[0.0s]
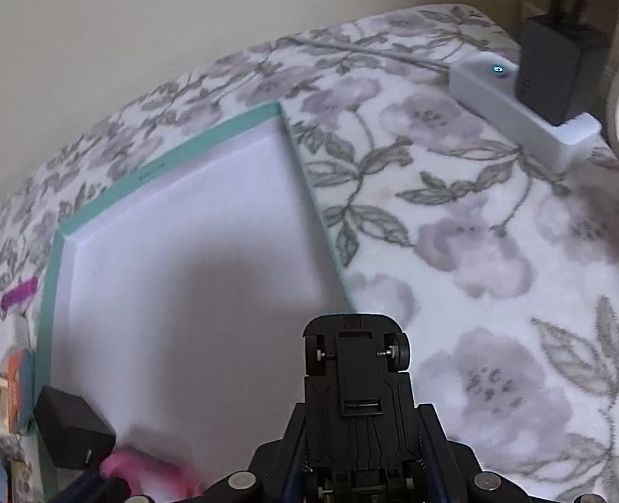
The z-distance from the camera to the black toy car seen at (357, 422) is ninety-four millimetres.
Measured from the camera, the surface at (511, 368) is one hundred forty-two millimetres away.
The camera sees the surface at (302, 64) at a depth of three hundred thirty-four millimetres.
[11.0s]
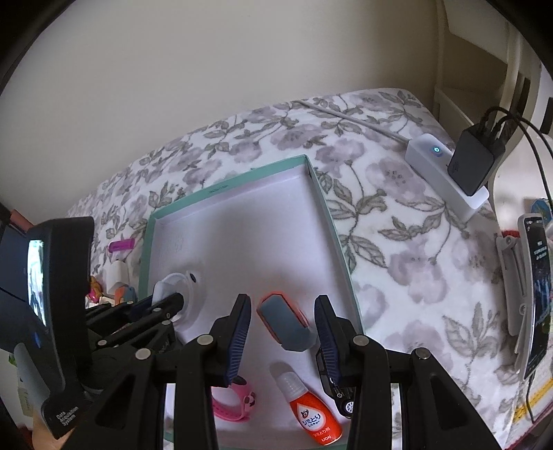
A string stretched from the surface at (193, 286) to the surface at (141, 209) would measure two hundred twenty-three millimetres.
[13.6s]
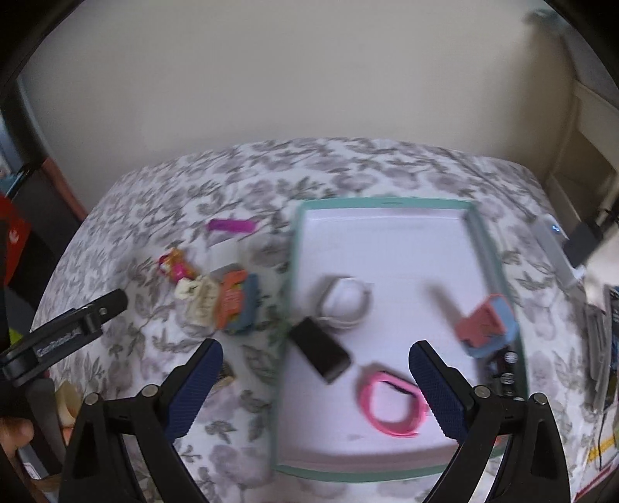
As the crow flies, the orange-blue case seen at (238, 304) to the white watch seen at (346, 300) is one hundred eleven millimetres.
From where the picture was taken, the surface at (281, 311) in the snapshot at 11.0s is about one hundred nineteen millimetres away.
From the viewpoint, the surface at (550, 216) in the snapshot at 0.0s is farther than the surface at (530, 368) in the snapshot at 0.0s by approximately thirty-eight millimetres.
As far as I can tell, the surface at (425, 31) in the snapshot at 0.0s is three hundred twenty-four millimetres from the camera.
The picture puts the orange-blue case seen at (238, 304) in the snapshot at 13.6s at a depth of two hundred thirty-six millimetres.
